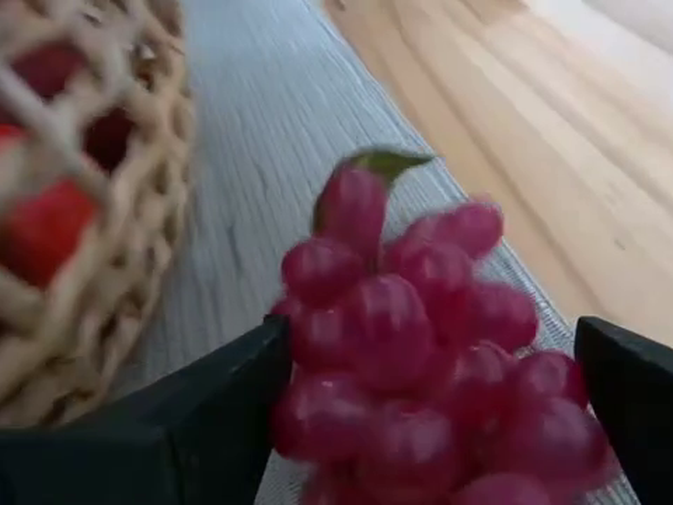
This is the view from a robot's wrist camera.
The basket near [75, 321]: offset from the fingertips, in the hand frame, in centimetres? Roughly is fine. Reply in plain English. Getting the fingertips onto the basket requires moving 9 cm to the left, 0 cm up and 0 cm back.
